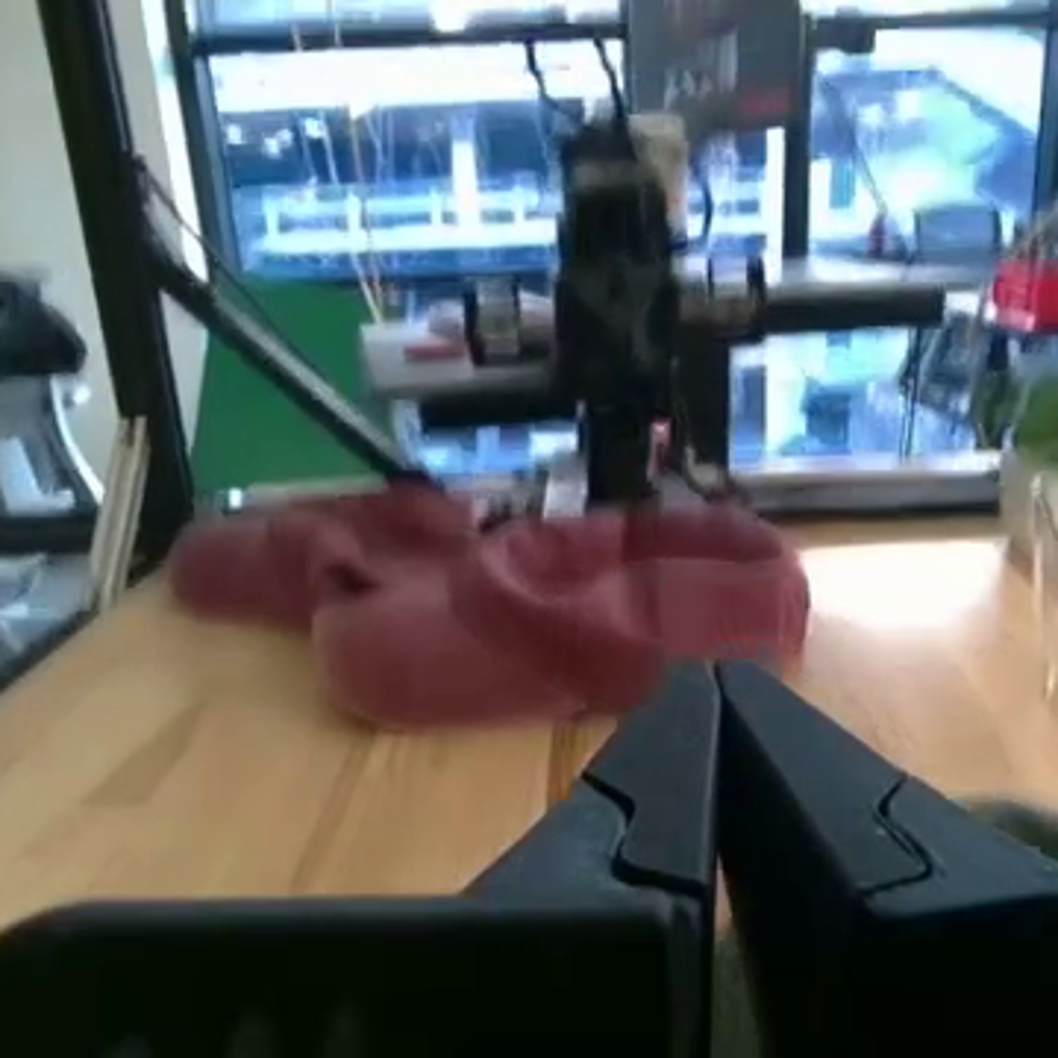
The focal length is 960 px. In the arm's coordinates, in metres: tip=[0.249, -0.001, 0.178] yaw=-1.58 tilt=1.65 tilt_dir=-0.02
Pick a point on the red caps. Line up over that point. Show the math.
Red caps: pixel (530, 601)
Where the gripper would land: below the picture
Gap right in the picture ≈ -0.069 m
Gap up in the picture ≈ 0.369 m
Picture right, in the arm's axes = (cos(yaw), sin(yaw)) = (cos(-1.58), sin(-1.58)) = (-0.009, -1.000)
Picture up, in the arm's axes = (-sin(yaw), cos(yaw)) = (1.000, -0.009)
Move = gap right · picture right + gap up · picture up = -0.069 · (-0.009, -1.000) + 0.369 · (1.000, -0.009) = (0.370, 0.066) m
New position = tip + move = (0.249, -0.001) + (0.370, 0.066) = (0.619, 0.065) m
Length of the move = √(0.370² + 0.066²) = 0.376 m
Lined up before moving (within 0.02 m)? 0.376 ≥ 0.02, so no
